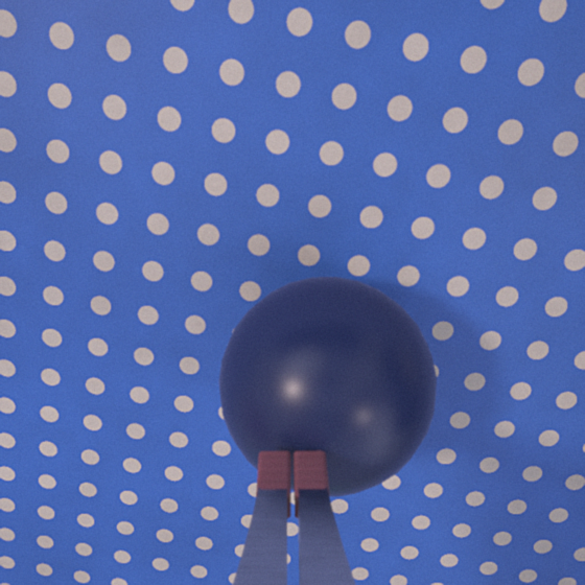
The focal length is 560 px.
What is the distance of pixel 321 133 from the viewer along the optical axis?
17.8cm

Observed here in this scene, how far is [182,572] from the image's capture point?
0.841 ft

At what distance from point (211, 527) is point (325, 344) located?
14.1 centimetres

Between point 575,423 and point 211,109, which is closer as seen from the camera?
point 211,109

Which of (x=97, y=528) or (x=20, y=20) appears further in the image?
(x=97, y=528)

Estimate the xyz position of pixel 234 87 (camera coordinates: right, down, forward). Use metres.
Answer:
(-0.018, -0.064, 0.174)

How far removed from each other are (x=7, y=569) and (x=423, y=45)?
0.284 m

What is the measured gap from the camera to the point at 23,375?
0.220 m

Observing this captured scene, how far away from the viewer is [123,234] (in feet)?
0.640

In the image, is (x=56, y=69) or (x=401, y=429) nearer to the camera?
(x=401, y=429)

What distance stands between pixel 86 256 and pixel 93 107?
0.052m

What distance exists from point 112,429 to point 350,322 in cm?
12.8

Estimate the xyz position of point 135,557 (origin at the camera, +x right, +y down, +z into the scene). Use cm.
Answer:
(-7.2, 12.1, 25.4)

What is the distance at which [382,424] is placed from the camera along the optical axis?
0.144m

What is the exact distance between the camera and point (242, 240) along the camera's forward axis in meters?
0.194

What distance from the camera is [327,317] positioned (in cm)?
15.0

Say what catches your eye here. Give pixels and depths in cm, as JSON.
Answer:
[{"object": "ball", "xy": [329, 380], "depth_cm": 14.2}]

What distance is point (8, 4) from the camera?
0.555 feet
